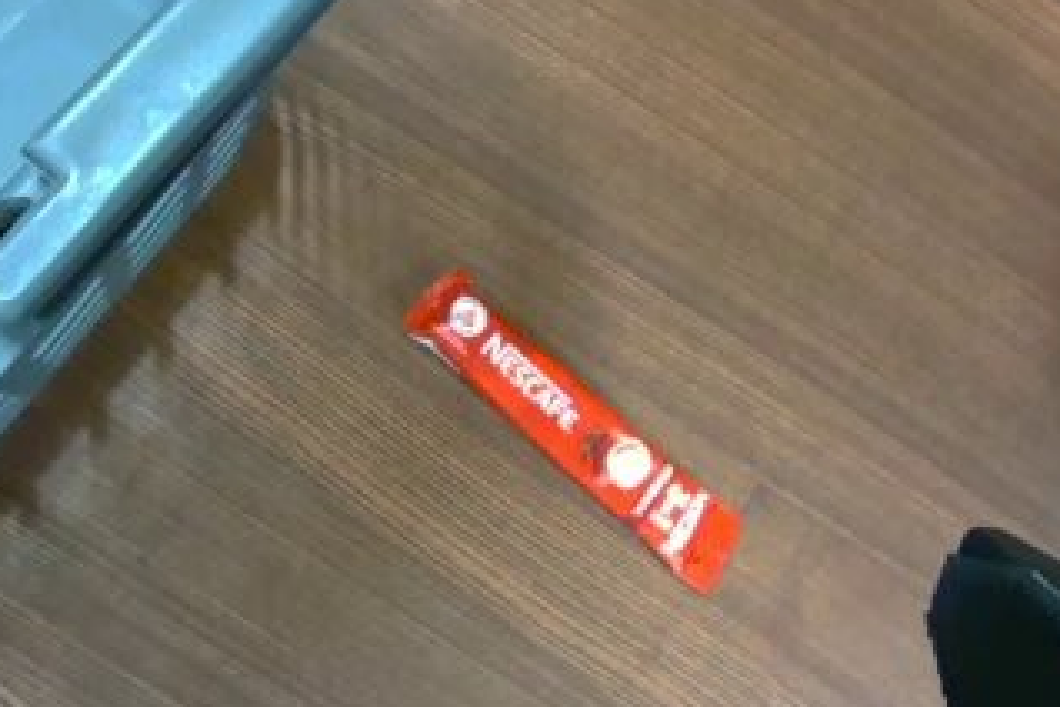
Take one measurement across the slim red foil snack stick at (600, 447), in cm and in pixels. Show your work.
True span ≈ 15.6 cm
Edges: (427, 292), (724, 559)
Span in the image = √((724 - 427)² + (559 - 292)²) = 399 px
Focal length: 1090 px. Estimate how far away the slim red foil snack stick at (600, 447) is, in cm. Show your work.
Depth = focal length × true span / span in the image = 1090 × 15.6 / 399 = 42.6 cm
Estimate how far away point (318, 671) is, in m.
0.393
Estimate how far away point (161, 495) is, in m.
0.401
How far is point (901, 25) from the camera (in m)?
0.501
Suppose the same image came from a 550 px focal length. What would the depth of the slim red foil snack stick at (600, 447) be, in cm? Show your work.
Depth = focal length × true span / span in the image = 550 × 15.6 / 399 = 21.5 cm
